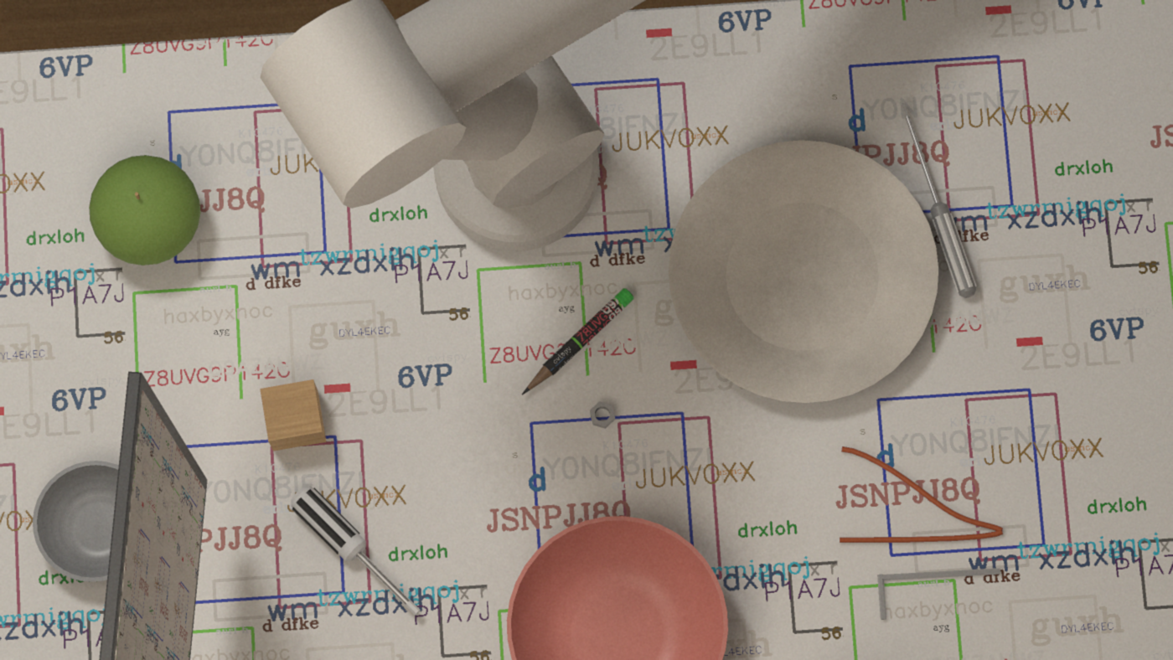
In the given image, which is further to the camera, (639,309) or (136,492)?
(639,309)

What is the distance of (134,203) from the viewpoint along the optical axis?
265.1 centimetres

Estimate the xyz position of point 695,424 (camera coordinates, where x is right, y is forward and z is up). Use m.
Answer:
(0.076, 2.686, -0.066)

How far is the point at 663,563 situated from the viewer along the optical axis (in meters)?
2.65

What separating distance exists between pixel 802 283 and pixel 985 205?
0.471ft

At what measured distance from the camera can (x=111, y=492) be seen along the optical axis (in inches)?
105.26

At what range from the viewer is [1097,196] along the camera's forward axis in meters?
2.72

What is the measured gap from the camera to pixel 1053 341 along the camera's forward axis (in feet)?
8.84

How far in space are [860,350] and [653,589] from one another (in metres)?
0.22

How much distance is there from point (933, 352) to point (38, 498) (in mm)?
636

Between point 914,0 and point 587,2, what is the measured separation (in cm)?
40.6

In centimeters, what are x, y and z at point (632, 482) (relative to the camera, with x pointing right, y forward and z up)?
(3.2, 267.7, -10.7)

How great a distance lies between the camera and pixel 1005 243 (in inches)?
106.74

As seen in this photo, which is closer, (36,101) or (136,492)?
(136,492)

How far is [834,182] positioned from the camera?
271.1 cm

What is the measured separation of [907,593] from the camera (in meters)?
2.66
